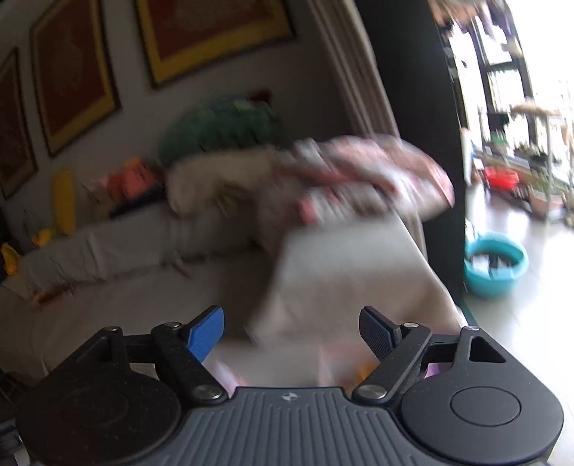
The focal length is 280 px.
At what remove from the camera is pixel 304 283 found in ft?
1.38

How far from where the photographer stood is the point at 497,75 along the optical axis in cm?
177.7

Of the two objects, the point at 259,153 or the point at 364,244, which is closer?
the point at 364,244

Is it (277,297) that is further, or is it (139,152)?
(139,152)

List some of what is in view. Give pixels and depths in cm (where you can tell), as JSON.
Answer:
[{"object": "pink box", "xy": [335, 364], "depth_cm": 34.6}, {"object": "pink floral quilt", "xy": [368, 175], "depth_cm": 52.8}, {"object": "grey sofa", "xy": [118, 276], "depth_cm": 115.4}, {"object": "teal basin", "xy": [495, 265]}, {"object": "green cushion", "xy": [226, 127], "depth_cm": 89.9}]

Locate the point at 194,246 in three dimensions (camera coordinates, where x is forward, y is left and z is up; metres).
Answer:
(1.079, 0.372, -0.051)

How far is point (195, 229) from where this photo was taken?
41.54 inches

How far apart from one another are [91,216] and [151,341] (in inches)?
61.66

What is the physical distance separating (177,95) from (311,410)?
1.32 m

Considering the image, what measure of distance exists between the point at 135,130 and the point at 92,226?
53.5cm

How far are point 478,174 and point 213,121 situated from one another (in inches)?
99.03

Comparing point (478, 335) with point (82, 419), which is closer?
point (82, 419)

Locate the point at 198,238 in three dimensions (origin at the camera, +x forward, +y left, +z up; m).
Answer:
(1.063, 0.347, -0.018)

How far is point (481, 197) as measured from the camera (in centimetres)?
196.2

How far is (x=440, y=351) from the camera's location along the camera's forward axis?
0.08 m

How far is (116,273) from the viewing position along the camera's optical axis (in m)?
1.18

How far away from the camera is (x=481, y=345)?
7.1cm

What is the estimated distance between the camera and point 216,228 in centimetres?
104.0
